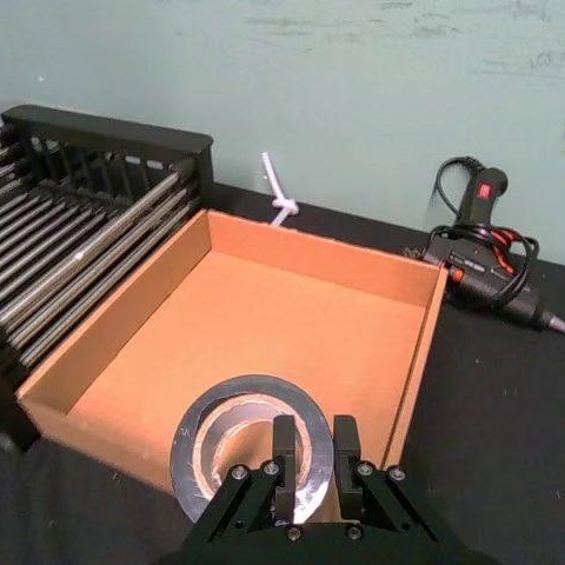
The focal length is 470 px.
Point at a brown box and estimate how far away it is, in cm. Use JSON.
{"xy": [239, 297], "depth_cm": 36.3}
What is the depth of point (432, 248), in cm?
34.9
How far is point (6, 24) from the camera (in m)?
0.50
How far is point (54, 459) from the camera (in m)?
0.26
